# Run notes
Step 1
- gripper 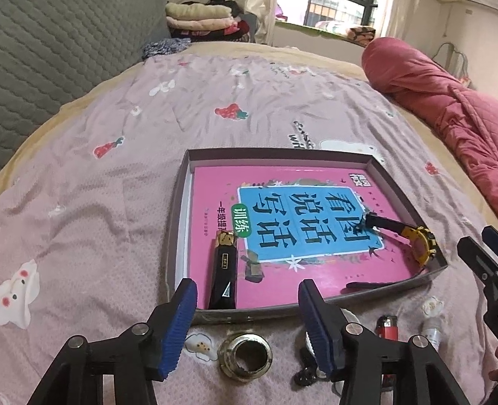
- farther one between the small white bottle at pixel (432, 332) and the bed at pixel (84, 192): the bed
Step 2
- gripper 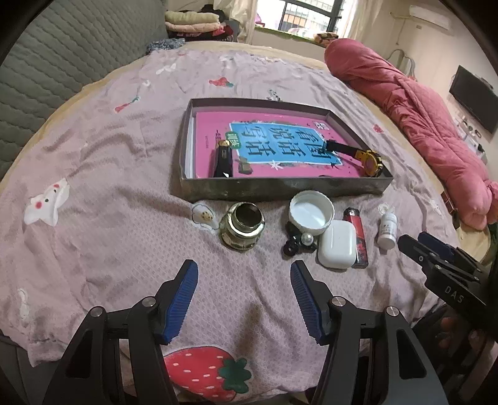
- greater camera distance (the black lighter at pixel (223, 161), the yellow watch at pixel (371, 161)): the yellow watch
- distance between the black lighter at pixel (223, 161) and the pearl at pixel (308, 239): 12.3 cm
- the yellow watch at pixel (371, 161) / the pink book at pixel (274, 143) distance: 15.9 cm
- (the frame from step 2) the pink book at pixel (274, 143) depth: 27.8 cm
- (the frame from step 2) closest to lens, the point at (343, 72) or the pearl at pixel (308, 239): the pearl at pixel (308, 239)
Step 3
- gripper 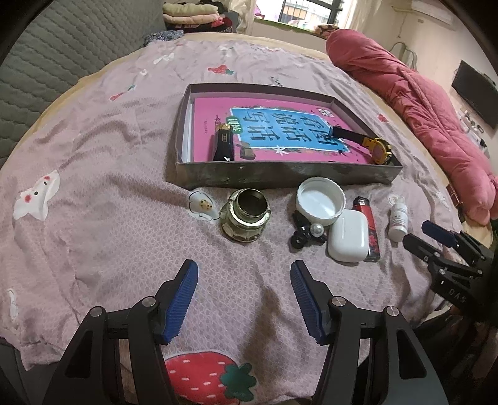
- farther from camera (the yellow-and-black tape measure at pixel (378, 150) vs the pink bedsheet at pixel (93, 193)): the yellow-and-black tape measure
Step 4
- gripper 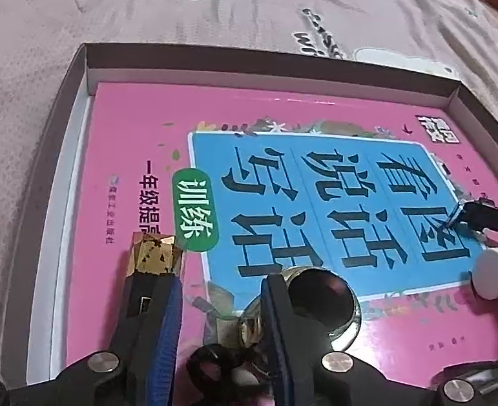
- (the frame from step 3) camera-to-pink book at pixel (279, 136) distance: 24.1 cm
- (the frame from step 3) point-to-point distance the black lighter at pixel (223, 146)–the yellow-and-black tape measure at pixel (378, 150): 23.0 cm
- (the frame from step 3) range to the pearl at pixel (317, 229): 16.8 cm
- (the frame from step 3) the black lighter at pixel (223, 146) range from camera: 18.1 cm
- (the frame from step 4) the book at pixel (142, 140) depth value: 21.4 cm
